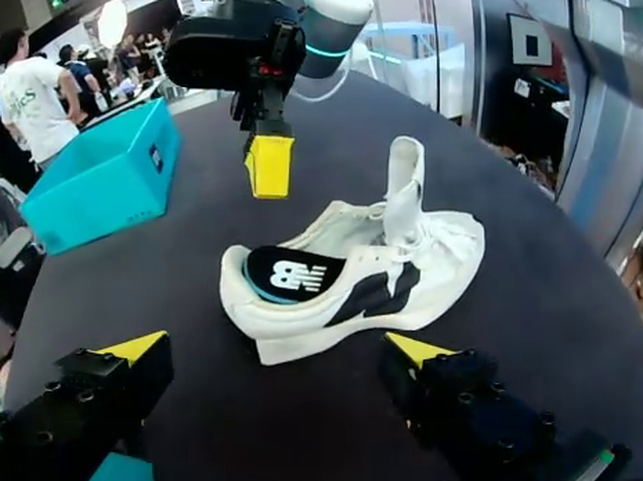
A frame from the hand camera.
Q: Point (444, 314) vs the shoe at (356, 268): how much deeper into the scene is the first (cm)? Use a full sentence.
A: The camera's distance to point (444, 314) is greater than its distance to the shoe at (356, 268) by 6.8 centimeters.
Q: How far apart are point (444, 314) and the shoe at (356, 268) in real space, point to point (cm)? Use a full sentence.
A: distance from point (444, 314) to the shoe at (356, 268) is roughly 14.1 centimeters
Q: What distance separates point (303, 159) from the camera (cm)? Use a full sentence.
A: The range from the camera to point (303, 159) is 53.8 centimeters.
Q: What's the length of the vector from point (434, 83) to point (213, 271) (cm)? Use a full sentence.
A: The segment joining point (434, 83) and point (213, 271) has a length of 217.2 centimeters.
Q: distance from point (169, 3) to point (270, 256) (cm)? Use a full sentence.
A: The vector from point (169, 3) to point (270, 256) has a length of 588.8 centimeters.
